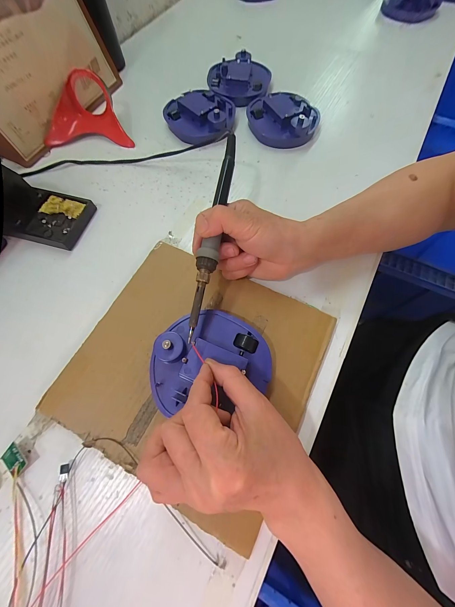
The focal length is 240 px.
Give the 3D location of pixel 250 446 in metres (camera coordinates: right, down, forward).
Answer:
(0.014, 0.090, 0.149)

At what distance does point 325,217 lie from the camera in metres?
0.240

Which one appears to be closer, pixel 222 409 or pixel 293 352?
pixel 222 409

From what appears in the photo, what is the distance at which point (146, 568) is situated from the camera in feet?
0.622

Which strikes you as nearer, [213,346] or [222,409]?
[222,409]

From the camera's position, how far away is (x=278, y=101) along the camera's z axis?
0.361m

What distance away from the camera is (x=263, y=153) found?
35.8cm

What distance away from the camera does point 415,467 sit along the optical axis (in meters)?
0.249

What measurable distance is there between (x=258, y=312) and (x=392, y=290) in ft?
2.446

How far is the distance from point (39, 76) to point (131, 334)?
38.0 cm

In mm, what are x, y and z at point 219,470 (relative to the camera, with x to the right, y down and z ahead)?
(-4, 94, 134)

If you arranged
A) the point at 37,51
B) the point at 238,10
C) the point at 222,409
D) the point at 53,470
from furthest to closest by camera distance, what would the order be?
the point at 238,10 → the point at 37,51 → the point at 53,470 → the point at 222,409

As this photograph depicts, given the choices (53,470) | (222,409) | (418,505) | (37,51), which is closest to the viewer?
(222,409)

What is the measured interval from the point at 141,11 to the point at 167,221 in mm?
587

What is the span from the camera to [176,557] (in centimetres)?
19.2

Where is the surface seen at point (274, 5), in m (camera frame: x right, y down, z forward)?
(0.110, -0.703, 0.561)

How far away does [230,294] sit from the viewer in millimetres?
265

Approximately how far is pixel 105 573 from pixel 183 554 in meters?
0.062

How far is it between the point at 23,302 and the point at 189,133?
329 mm

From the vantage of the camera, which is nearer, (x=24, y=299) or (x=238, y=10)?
(x=24, y=299)

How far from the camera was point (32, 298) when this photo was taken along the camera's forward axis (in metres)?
0.275

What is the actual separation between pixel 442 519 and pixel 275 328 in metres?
0.242

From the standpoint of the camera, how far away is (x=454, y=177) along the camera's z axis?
0.801ft
